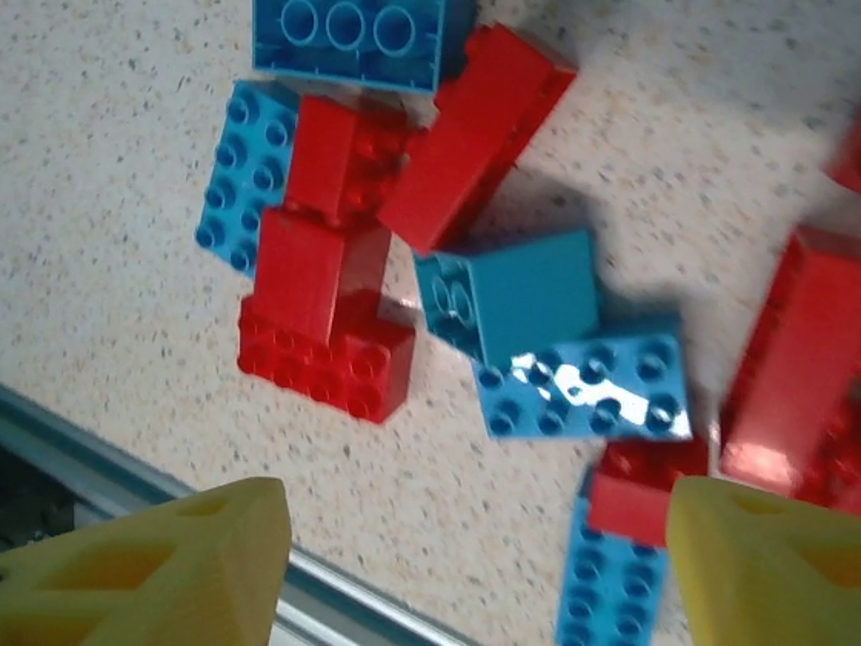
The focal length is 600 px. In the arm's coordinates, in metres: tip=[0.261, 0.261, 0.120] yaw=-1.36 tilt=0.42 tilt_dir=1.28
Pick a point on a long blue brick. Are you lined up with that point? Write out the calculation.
Long blue brick: at (617, 383)
Spot straight below the gripper: (592, 323)
Gap right in the picture ≈ 0.009 m
Gap up in the picture ≈ -0.016 m
Picture right, in the arm's axes = (cos(yaw), sin(yaw)) = (cos(-1.36), sin(-1.36)) = (0.209, -0.978)
Picture up, in the arm's axes = (-sin(yaw), cos(yaw)) = (0.978, 0.209)
Move = gap right × picture right + gap up × picture up = 0.009 × (0.209, -0.978) + (-0.016) × (0.978, 0.209) = (-0.014, -0.012) m
New position = tip + move = (0.261, 0.261) + (-0.014, -0.012) = (0.247, 0.249) m
Distance to move = √((-0.014)² + (-0.012)²) = 0.018 m
Lined up (within 0.02 m)? 0.018 < 0.02, so yes
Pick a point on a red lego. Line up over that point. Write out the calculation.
Red lego: at (512, 83)
Spot straight below the gripper: (592, 323)
Gap right in the picture ≈ -0.019 m
Gap up in the picture ≈ 0.068 m
Picture right, in the arm's axes = (cos(yaw), sin(yaw)) = (cos(-1.36), sin(-1.36)) = (0.209, -0.978)
Picture up, in the arm's axes = (-sin(yaw), cos(yaw)) = (0.978, 0.209)
Move = gap right × picture right + gap up × picture up = -0.019 × (0.209, -0.978) + 0.068 × (0.978, 0.209) = (0.063, 0.033) m
New position = tip + move = (0.261, 0.261) + (0.063, 0.033) = (0.324, 0.294) m
Distance to move = √(0.063² + 0.033²) = 0.071 m
Lined up already (within 0.02 m)? 0.071 ≥ 0.02, so no
